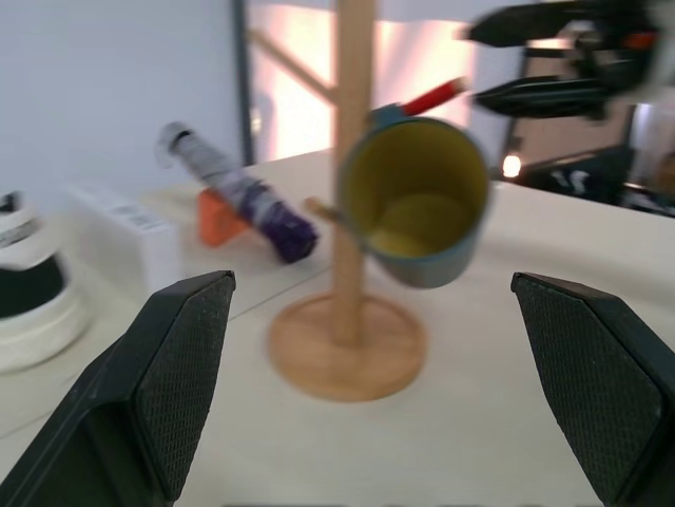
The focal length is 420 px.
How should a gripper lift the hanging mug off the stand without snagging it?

Grip the mug firmly and slide its handle outward along the peg until it clears the end.

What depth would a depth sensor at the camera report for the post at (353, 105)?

24.0 cm.

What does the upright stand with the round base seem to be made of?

Light-coloured wood

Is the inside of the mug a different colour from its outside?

Yes, the inside is yellowish while the outside is grey-blue.

